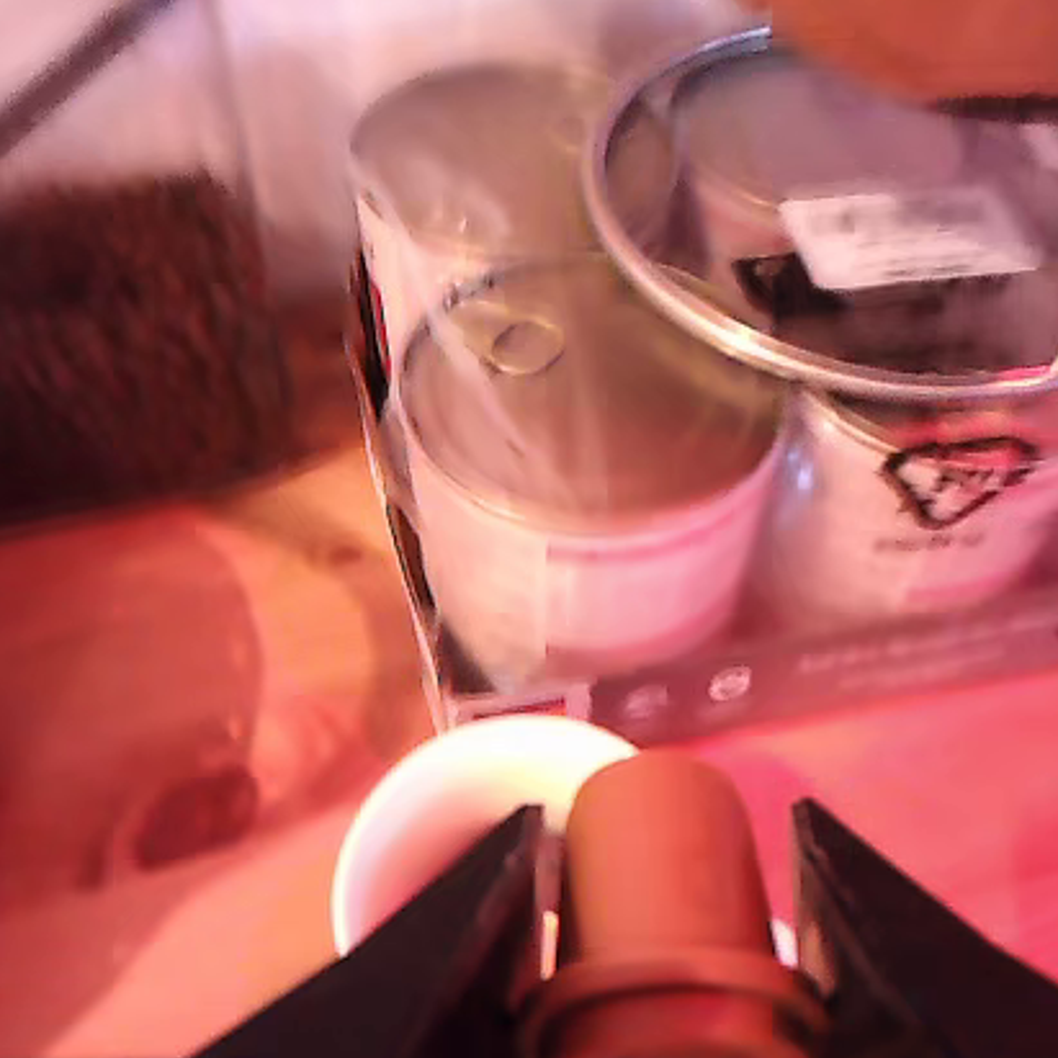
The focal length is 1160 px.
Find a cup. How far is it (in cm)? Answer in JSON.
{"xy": [426, 817], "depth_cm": 28.5}
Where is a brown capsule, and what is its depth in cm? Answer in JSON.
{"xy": [662, 971], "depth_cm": 9.5}
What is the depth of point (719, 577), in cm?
31.2
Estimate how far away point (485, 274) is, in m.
0.316
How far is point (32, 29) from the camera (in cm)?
37.1
